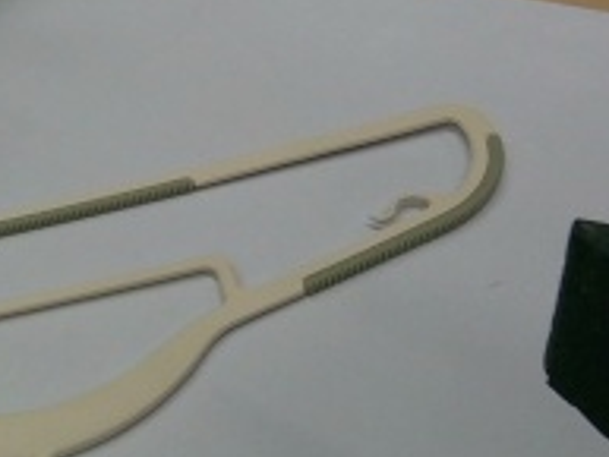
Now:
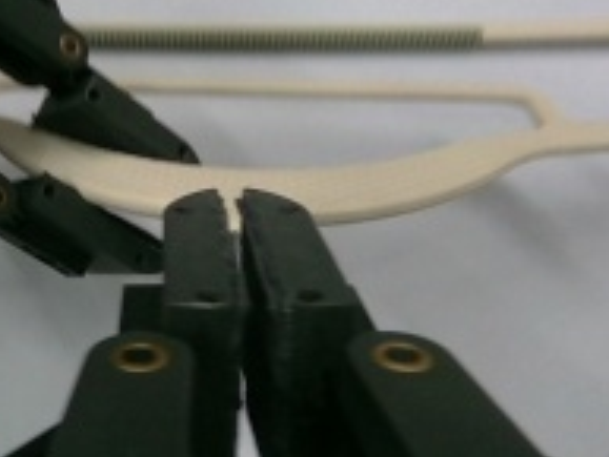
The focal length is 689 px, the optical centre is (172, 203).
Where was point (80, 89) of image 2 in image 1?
moved
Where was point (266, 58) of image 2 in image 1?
[33, 240]
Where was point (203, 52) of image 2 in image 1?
out of view
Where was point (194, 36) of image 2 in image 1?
out of view
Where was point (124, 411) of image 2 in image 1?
on the gripper
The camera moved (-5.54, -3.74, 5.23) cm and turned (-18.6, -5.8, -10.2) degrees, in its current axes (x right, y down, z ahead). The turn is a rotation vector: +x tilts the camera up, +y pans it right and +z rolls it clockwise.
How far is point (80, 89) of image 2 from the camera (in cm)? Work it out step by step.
In image 1: it moved, so can't triangulate
Depth ≈ 15.3 cm
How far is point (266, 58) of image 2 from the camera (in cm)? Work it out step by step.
In image 1: (33, 240)
Lens distortion: small
With the camera's turn undone = (33, 240) rotated by (18.6, 5.8, 10.2) degrees = (116, -6)
Shift in x = 116 - 266 = -150 px
Pixels from centre = 116 - 172 = -56 px
Depth = (focal length * move right - pixels from centre * move ahead) / shift = (689 * (-5.54) - (-56) * 5.23) / (-150) = (-3817.06 - (-292.88)) / (-150) = -3524.18 / (-150) = 23.5 cm
